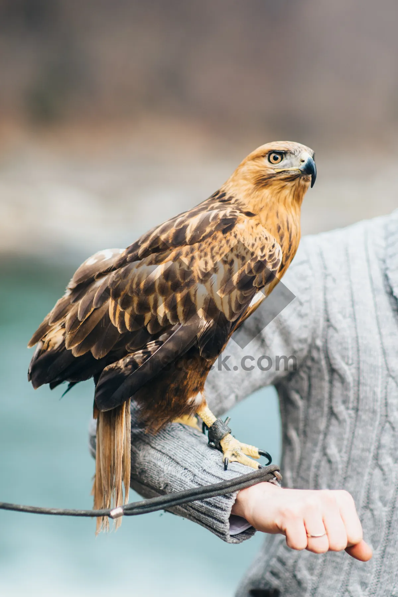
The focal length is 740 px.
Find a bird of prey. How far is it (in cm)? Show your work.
Pixel: (174, 308)
Edges: (94, 494), (299, 144)
Size in the image = sqrt((299 - 94)^2 + (494 - 144)^2) = 406 px
Physical size: about 46.0 cm
Depth = focal length * physical size / size in the image = 740 * 46.0 / 406 = 83.8 cm
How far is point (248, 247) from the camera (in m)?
0.83
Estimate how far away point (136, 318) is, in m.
0.83
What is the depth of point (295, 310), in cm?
110.5
